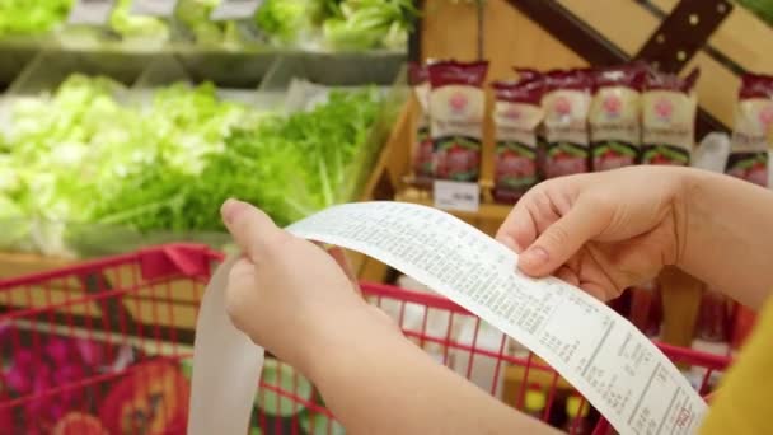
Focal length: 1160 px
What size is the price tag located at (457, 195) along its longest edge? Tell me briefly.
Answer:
Estimated 0.08 metres.
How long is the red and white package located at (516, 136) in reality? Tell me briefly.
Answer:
It's about 0.20 metres long.
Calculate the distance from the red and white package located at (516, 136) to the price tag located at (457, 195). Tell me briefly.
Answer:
It comes to 0.14 metres.
